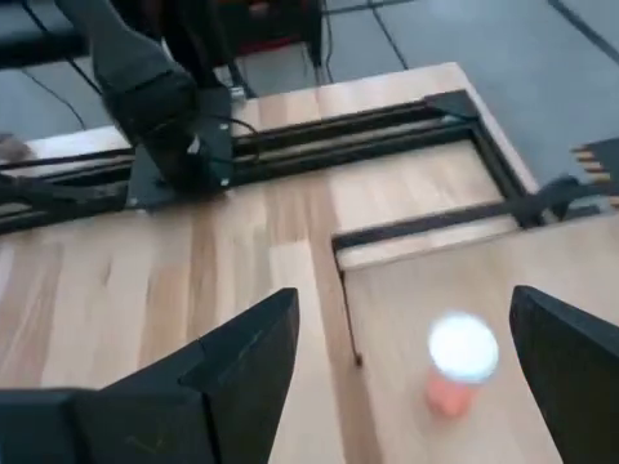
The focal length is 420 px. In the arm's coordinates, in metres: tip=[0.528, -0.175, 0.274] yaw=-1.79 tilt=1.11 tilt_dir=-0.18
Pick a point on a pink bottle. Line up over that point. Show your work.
Pink bottle: at (463, 348)
Going straight down, the gripper lands at: (406, 443)
Gap right in the image ≈ 0.023 m
Gap up in the image ≈ 0.016 m
Image right, in the arm's axes = (cos(yaw), sin(yaw)) = (cos(-1.79), sin(-1.79)) = (-0.217, -0.976)
Image up, in the arm's axes = (-sin(yaw), cos(yaw)) = (0.976, -0.217)
Move = gap right × image right + gap up × image up = 0.023 × (-0.217, -0.976) + 0.016 × (0.976, -0.217) = (0.011, -0.026) m
Target = tip + move = (0.528, -0.175) + (0.011, -0.026) = (0.539, -0.201) m
Distance to move = √(0.011² + (-0.026)²) = 0.028 m
Lined up to begin with (within 0.02 m)? 0.028 ≥ 0.02, so no
